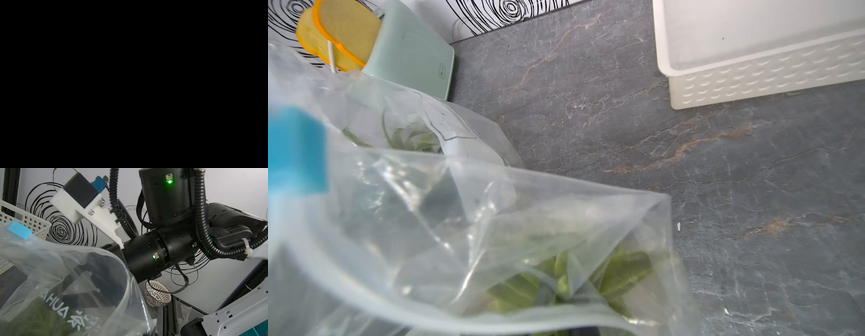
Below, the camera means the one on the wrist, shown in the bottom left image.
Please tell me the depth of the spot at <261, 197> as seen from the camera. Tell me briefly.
47.4 cm.
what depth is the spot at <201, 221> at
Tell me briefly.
17.3 cm from the camera.
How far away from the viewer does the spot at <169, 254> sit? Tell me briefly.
Roughly 18.9 cm from the viewpoint.
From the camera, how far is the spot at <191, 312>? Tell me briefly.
Approximately 62.7 cm.
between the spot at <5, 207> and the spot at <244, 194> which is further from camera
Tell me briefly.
Farther: the spot at <5, 207>
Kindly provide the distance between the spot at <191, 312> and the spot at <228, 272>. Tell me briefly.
Just about 23.1 cm.
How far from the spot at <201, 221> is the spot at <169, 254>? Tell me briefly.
Just about 5.5 cm.
